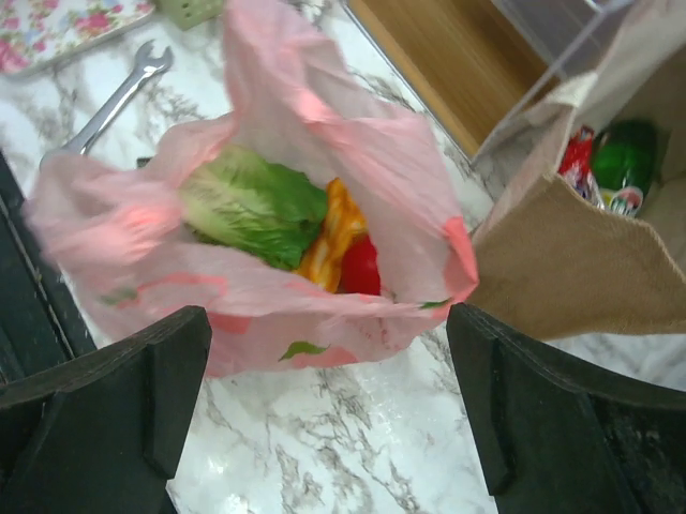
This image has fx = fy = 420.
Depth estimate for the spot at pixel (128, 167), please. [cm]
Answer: 50.3 centimetres
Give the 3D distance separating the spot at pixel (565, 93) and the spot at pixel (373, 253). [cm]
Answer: 22.3 centimetres
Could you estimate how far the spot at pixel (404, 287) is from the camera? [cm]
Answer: 28.3 centimetres
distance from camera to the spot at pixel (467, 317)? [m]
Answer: 0.133 metres
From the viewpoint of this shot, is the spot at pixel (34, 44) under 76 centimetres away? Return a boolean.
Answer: True
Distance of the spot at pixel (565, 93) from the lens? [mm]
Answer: 292 millimetres
